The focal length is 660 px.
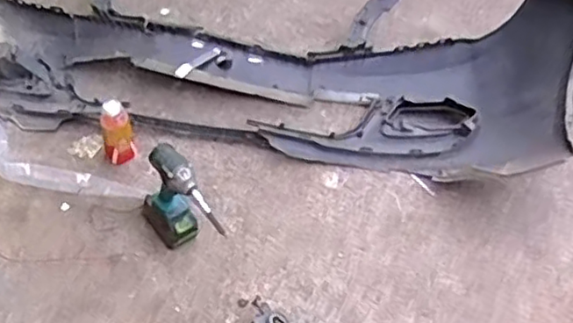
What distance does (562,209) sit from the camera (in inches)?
68.79

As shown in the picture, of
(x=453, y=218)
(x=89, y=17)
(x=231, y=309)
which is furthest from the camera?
(x=89, y=17)

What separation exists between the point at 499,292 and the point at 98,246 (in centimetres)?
95.2

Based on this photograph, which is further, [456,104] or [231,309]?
[456,104]

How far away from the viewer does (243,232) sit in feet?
5.275

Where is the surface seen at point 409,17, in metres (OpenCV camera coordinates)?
(0.397, -0.467, 2.151)

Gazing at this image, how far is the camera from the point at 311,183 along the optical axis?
170.8 centimetres

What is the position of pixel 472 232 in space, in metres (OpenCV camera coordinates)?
(0.457, 0.173, 1.671)

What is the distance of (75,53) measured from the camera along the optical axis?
1.844 m

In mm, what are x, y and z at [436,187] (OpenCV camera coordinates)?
(382, 65, 1718)

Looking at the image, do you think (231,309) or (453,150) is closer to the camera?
(231,309)

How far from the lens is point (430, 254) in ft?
5.310

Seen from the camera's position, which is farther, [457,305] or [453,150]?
[453,150]

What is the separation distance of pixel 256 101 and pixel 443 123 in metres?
0.512

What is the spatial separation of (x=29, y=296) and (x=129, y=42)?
2.490ft

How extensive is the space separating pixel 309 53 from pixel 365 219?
0.552 meters

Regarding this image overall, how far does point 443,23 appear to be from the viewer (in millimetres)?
2158

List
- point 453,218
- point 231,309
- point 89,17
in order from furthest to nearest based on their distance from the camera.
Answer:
point 89,17, point 453,218, point 231,309

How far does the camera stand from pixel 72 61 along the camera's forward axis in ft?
6.054

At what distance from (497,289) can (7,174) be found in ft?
3.989

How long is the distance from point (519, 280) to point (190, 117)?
0.928 meters

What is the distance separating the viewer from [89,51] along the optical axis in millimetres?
1835

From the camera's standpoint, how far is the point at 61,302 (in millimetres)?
1444
